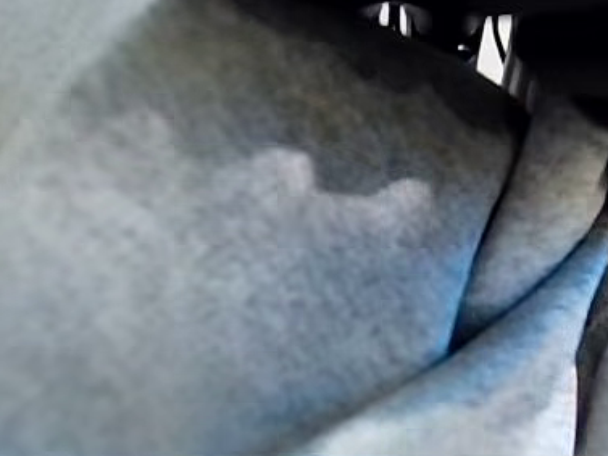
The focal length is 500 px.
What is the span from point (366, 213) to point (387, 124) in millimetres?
14

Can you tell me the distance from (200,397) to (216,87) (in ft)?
0.15

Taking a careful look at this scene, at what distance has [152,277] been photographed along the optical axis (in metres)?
0.08

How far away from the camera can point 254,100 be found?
0.08m

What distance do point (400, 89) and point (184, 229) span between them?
38 millimetres

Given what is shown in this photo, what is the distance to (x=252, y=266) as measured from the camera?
3.02 inches

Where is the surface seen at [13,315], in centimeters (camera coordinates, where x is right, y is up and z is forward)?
(-3.7, -1.2, 7.4)

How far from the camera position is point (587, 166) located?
70 mm

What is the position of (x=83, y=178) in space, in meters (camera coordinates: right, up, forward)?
(-0.029, 0.006, 0.074)

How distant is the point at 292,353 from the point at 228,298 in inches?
0.50

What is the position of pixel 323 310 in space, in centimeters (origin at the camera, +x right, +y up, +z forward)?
(0.3, -1.3, 7.7)

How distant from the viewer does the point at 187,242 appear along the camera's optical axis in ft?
0.25

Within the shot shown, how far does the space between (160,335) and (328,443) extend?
1.17 inches

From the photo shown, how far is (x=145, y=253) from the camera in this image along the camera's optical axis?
75 mm

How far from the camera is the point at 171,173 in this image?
0.07 metres

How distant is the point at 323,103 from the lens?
77mm

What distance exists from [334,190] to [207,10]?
0.03m

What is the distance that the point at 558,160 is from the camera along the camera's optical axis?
0.07 meters
